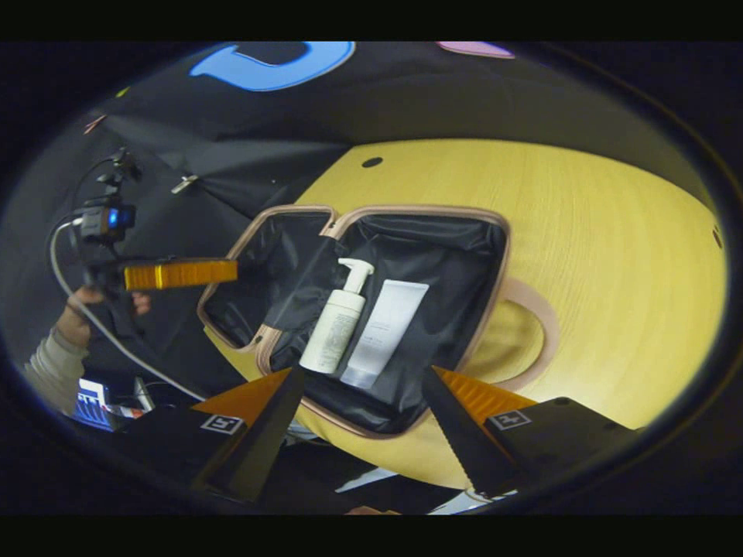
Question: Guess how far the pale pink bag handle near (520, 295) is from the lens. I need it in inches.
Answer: 7.5 in

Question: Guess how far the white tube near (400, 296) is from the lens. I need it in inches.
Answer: 11.4 in

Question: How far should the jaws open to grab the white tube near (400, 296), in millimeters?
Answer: 44 mm

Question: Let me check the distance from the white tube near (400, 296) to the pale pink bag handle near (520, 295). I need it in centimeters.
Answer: 14.0 cm

